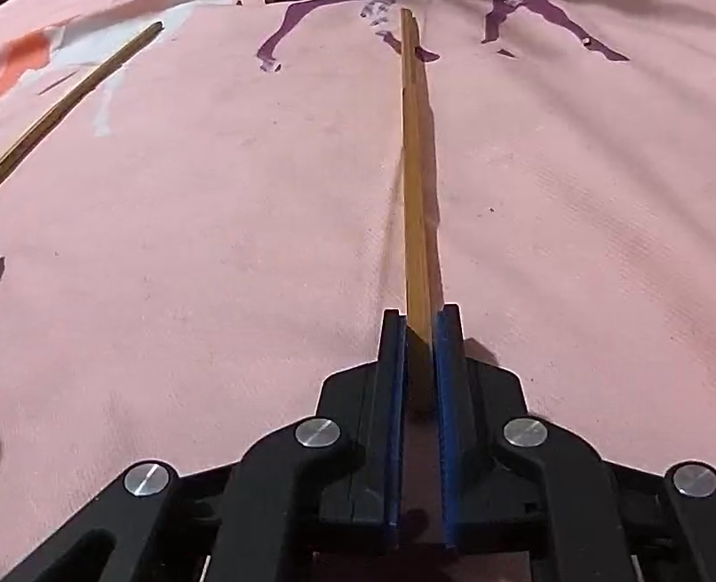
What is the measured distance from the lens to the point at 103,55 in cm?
28.5

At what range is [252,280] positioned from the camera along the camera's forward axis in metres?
0.15

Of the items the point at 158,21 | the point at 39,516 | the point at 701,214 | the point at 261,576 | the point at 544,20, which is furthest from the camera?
the point at 158,21

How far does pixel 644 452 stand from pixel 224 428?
91 millimetres

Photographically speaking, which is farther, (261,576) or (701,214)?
(701,214)

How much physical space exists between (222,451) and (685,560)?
0.309 ft

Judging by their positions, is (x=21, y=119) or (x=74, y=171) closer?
(x=74, y=171)

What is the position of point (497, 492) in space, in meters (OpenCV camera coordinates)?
(0.019, 0.030, 0.075)

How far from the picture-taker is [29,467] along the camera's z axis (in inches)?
4.62

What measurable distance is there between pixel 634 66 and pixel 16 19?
1.705 ft

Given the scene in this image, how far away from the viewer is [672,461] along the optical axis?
9.6cm

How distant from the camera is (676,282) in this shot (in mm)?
123

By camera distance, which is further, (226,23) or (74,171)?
(226,23)

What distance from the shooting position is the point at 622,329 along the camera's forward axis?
0.12m

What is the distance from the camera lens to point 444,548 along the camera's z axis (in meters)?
0.10

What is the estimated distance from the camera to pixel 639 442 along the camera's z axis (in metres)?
0.10

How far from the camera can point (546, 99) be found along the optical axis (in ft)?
0.60

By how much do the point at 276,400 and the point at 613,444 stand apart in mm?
74

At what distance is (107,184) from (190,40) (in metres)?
0.13

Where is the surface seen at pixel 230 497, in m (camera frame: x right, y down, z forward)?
(-0.018, 0.030, 0.072)

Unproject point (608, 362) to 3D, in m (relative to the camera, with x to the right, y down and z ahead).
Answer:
(0.056, 0.018, 0.115)

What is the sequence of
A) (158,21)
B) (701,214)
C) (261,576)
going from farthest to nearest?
(158,21)
(701,214)
(261,576)

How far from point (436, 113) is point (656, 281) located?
0.335 ft
